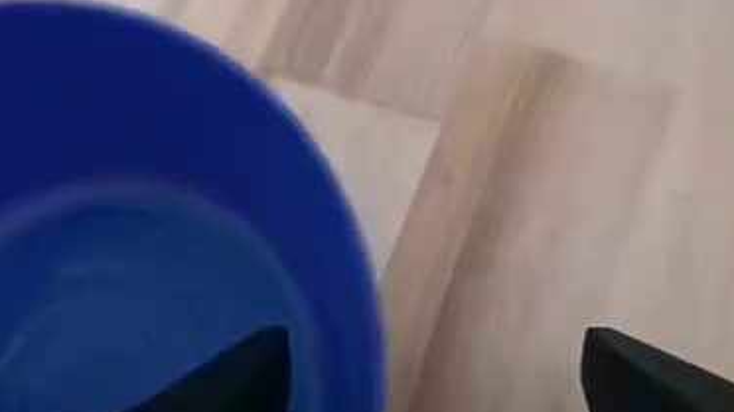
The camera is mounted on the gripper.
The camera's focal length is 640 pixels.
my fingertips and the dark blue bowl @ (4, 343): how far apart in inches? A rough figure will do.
4
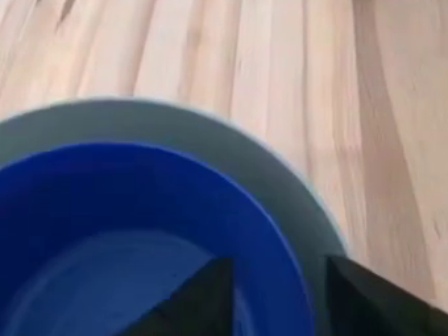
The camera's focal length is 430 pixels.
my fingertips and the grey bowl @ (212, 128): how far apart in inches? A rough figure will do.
3
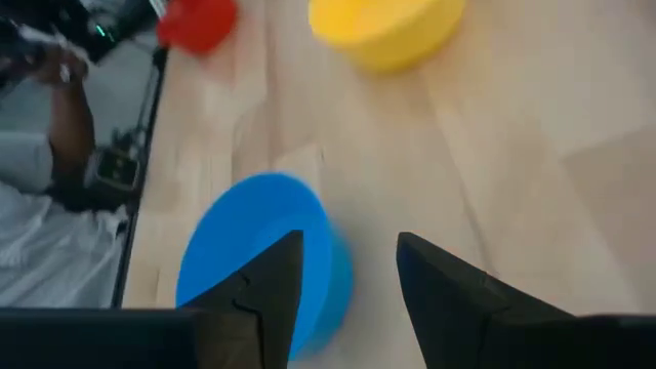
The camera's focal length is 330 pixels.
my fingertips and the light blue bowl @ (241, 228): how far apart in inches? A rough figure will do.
6
